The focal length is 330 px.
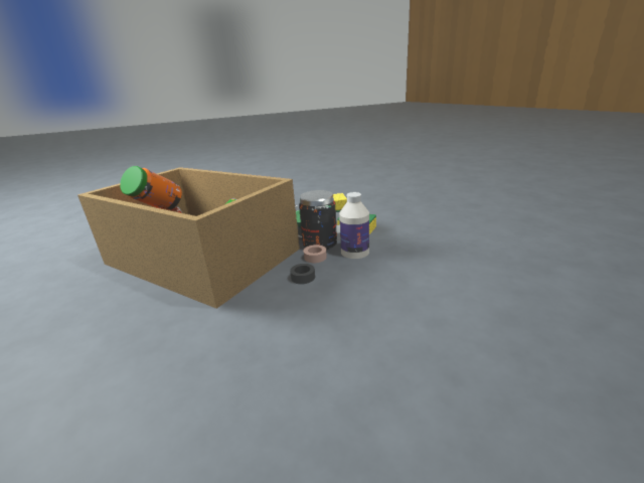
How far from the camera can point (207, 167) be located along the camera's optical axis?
171.1 cm

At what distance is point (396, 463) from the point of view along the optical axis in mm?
338

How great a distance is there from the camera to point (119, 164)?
6.368ft

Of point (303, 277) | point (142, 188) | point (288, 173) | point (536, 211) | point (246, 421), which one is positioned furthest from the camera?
point (288, 173)

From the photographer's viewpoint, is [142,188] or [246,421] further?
[142,188]

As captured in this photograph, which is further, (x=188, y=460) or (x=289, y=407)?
(x=289, y=407)

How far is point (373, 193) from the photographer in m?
1.147

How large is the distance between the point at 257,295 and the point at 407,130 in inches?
87.47

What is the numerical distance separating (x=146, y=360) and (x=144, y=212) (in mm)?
257

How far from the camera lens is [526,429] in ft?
1.187

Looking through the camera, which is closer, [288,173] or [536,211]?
[536,211]

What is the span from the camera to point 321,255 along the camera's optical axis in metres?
0.724

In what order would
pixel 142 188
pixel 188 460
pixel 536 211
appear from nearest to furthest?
pixel 188 460
pixel 142 188
pixel 536 211

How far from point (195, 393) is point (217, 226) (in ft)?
0.852

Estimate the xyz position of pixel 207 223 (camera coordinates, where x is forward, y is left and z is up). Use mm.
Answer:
(546, 187, 29)

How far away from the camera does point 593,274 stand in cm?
62.3

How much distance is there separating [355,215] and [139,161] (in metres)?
1.792

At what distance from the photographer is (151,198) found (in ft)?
2.387

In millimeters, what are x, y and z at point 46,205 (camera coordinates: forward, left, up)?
(1257, 1039, 135)

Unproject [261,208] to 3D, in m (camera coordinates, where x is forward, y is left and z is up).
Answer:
(0.651, 0.119, 0.064)

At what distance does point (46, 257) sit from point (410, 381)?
0.918m

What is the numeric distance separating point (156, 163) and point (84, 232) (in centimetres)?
104.2

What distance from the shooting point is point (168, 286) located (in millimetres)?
659
